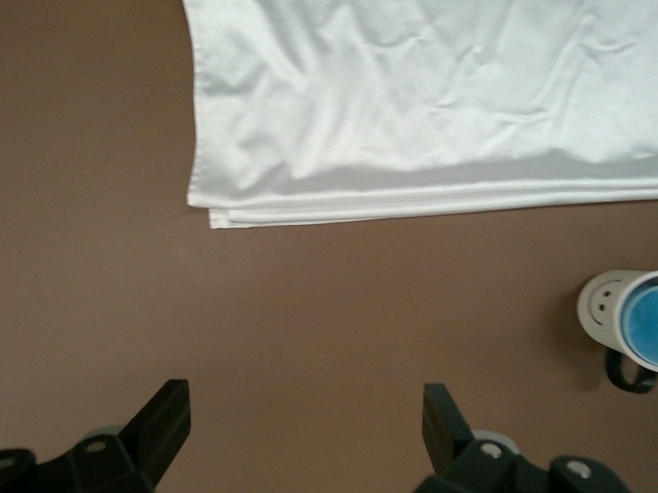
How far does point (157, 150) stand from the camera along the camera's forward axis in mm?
524

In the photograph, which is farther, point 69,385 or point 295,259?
point 69,385

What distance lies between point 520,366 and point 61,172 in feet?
2.115

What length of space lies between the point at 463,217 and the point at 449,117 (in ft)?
0.390

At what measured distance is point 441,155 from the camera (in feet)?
1.533

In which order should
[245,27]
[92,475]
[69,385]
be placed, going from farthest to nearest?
[69,385], [245,27], [92,475]

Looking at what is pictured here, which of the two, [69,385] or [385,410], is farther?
[69,385]

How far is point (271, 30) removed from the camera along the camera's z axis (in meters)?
0.498

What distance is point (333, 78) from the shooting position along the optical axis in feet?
1.601

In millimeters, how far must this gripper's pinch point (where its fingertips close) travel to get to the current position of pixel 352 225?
336

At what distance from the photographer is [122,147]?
531 millimetres

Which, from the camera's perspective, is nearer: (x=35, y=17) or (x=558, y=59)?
(x=558, y=59)

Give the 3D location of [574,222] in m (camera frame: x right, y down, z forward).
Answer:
(0.275, -0.032, 0.450)

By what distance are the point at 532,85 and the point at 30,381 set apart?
75.5cm

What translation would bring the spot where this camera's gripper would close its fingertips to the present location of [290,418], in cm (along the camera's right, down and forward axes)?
(-4.2, 14.7, 33.2)

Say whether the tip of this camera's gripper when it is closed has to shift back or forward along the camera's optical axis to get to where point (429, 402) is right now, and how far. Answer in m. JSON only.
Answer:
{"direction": "back", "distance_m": 0.023}

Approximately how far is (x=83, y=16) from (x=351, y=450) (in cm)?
67.4

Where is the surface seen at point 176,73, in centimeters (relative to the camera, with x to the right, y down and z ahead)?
(-20.5, -23.4, 52.1)

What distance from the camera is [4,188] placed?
21.90 inches

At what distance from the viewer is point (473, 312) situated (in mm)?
465

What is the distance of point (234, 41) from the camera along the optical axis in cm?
50.5

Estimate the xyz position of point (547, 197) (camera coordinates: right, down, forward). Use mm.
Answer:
(243, -60, 447)

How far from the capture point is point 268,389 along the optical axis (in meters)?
0.500

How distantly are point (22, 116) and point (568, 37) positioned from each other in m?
0.712

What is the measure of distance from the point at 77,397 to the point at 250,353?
256mm

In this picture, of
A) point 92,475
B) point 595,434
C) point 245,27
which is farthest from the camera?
point 245,27

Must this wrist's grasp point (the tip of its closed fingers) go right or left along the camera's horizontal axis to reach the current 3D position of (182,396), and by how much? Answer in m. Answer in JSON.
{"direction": "left", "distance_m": 0.044}
